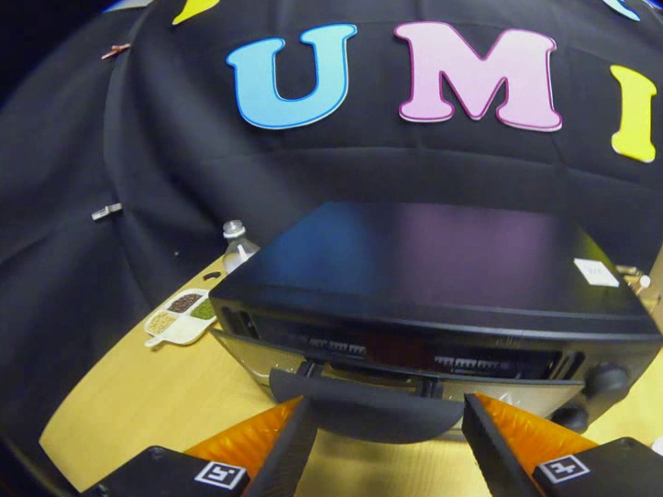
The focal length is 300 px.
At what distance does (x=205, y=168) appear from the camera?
27.66 inches

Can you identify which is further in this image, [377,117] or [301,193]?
[301,193]

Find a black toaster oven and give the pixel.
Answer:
(431, 269)

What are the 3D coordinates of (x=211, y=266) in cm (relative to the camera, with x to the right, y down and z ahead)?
(-30.0, 4.3, 70.5)

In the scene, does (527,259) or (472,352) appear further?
(527,259)

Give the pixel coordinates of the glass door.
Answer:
[266, 361]

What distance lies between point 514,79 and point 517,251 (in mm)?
548

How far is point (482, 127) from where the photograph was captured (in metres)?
0.533

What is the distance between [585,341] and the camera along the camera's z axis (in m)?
0.113

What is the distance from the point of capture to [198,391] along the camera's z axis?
1.125 ft

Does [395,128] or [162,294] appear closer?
[395,128]

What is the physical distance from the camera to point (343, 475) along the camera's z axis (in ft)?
0.679

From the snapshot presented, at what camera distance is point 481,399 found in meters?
0.112

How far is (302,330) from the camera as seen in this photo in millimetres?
193

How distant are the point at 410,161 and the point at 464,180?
0.126 metres

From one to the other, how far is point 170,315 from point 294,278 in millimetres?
422

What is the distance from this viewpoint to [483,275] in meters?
0.181

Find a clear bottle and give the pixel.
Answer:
[237,246]

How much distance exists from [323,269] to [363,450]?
0.213 m

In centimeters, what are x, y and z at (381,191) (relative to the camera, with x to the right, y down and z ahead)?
(10.9, -14.9, 65.7)
